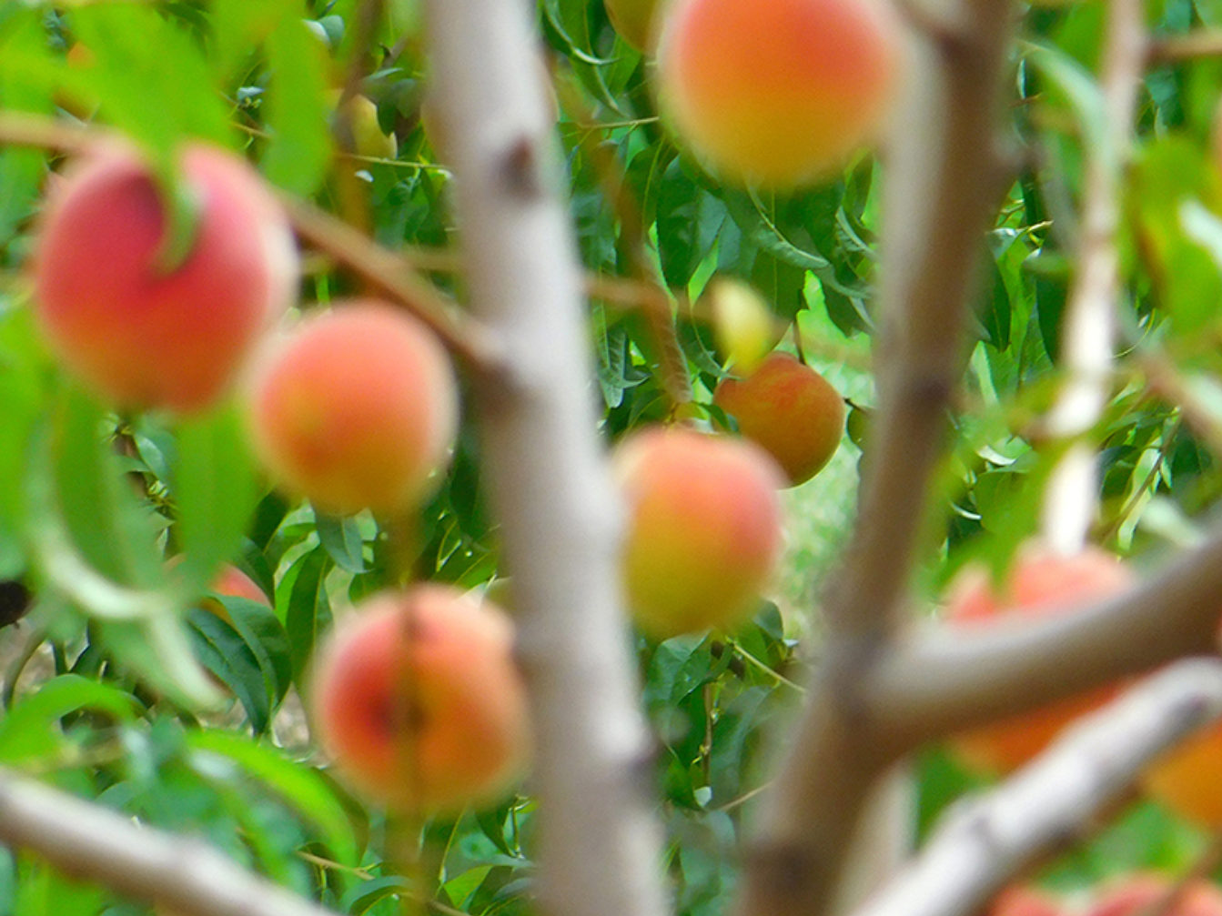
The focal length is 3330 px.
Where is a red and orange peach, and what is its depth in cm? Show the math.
Position in the image: (160, 275)
Edge pixels: (67, 366), (258, 178)
Span in the image = sqrt((258 - 67)^2 + (366 - 178)^2) = 268 px
Actual span ≈ 7.5 cm
Depth = focal length * actual span / span in the image = 3330 * 7.5 / 268 = 93.2 cm
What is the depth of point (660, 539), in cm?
104.5
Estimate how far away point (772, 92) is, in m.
1.01
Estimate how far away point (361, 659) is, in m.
1.00
